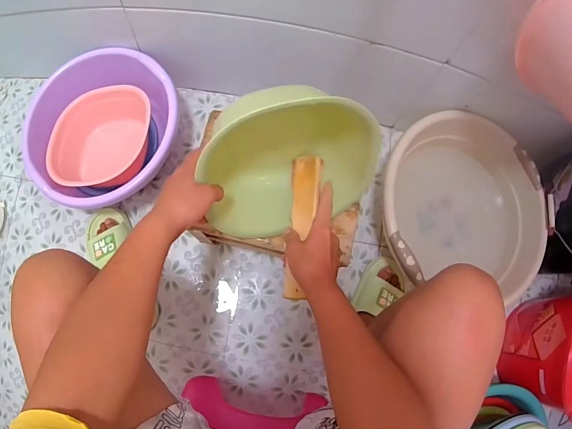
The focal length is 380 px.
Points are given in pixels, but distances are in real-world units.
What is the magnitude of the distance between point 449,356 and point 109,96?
2.379 ft

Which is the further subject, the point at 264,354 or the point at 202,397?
the point at 264,354

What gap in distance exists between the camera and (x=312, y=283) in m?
0.43

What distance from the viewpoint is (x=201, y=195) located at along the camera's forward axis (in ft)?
1.32

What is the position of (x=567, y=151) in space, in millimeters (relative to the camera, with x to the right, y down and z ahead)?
(686, -156, 713)

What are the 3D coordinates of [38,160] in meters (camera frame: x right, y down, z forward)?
(-0.511, -0.117, 0.651)

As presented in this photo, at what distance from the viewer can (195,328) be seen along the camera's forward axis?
0.77 metres

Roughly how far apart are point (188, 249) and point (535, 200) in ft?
2.69

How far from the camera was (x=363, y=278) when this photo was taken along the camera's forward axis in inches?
32.33

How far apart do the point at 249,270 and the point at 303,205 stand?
0.32 m

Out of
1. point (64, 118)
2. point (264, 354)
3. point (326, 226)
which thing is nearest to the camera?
point (326, 226)

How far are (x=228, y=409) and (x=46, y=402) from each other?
1.654 ft

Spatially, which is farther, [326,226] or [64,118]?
[64,118]

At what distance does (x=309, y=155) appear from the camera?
56.7 centimetres

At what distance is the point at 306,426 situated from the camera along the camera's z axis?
0.45 meters

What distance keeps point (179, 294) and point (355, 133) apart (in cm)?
51.6

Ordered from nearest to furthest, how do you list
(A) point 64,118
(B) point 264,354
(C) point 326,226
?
(C) point 326,226, (A) point 64,118, (B) point 264,354

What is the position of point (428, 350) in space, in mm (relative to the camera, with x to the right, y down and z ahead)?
(146, 136, 343)

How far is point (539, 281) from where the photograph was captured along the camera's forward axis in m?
0.90

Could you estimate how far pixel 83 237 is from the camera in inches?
30.71

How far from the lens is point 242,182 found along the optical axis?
22.17 inches

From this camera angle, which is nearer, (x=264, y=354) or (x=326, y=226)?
(x=326, y=226)

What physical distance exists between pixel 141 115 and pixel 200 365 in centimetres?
54.5
